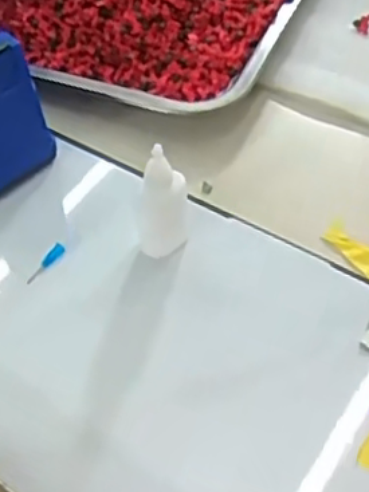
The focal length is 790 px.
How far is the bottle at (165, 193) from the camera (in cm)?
45.7
